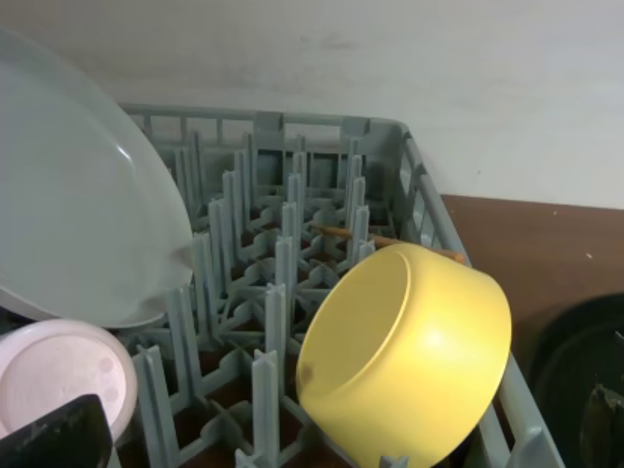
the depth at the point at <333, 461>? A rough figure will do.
Depth: 264 millimeters.
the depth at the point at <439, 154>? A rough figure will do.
Depth: 597 millimeters.
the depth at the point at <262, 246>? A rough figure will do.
Depth: 450 millimeters.
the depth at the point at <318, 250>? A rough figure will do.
Depth: 456 millimeters.
